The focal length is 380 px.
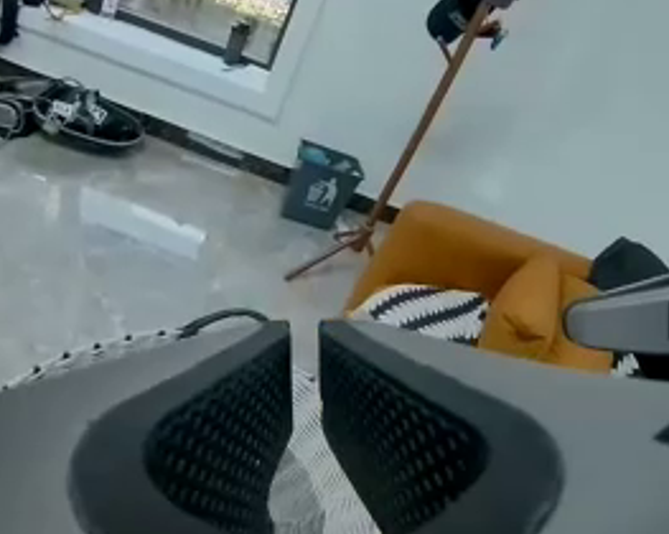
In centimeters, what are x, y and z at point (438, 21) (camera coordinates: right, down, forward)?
(30.7, -65.7, 89.7)

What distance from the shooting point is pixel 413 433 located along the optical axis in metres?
0.086

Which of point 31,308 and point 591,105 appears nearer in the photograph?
point 31,308

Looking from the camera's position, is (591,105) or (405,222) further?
(591,105)

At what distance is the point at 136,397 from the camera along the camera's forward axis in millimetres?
70

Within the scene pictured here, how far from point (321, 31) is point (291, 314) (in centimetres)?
99.4

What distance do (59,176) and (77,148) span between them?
19.9cm

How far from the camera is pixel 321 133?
147.4 cm

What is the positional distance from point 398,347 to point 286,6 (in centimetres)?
164.4

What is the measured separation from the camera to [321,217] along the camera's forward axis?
1.493m

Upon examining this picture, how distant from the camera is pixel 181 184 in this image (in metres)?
1.343

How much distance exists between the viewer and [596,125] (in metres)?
1.114

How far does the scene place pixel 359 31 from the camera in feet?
3.993

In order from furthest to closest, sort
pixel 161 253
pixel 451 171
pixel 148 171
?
1. pixel 451 171
2. pixel 148 171
3. pixel 161 253

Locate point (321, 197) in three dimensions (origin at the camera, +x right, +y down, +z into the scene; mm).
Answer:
(-47, -258, 1431)

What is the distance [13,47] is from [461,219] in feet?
5.997

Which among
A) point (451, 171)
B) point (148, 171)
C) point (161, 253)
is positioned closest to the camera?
point (161, 253)

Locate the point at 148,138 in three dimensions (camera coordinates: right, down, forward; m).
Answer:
(-0.782, -0.503, 1.436)

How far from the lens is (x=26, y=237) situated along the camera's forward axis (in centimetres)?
86.0

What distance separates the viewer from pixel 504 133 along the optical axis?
1449mm

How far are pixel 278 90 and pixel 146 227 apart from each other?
72.4 cm

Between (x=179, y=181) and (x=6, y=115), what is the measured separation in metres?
0.674
